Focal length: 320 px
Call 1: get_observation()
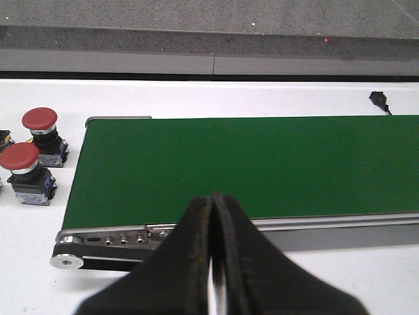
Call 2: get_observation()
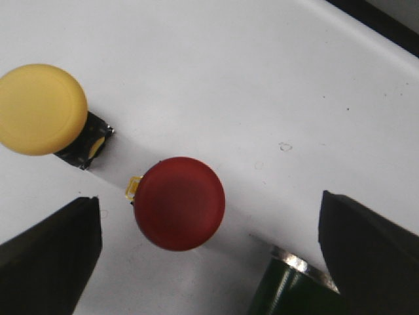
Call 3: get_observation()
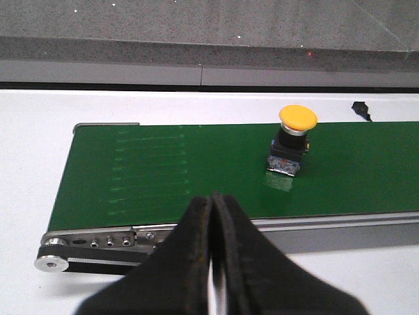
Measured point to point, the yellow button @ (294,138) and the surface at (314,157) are 0.078 metres apart.
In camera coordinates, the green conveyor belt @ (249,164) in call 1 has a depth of 0.364 metres.
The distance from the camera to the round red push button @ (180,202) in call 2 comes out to 0.134 metres.
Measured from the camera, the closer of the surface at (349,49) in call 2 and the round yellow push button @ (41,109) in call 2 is the round yellow push button @ (41,109) in call 2.
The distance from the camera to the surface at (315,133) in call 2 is 0.231 metres.
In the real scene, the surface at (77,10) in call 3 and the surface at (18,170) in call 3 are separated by 0.316 metres, point to point.
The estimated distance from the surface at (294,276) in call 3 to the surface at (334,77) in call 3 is 0.616 metres.
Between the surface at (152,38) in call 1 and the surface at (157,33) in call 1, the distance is 0.013 metres.
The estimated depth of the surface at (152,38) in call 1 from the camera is 0.522 metres.
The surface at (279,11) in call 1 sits 0.591 metres from the camera.
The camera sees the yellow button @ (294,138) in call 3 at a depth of 0.330 metres.
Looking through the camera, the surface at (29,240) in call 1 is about 0.351 metres away.
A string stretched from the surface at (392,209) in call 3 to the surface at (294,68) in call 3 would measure 0.320 metres.
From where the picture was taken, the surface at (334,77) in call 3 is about 0.621 metres away.
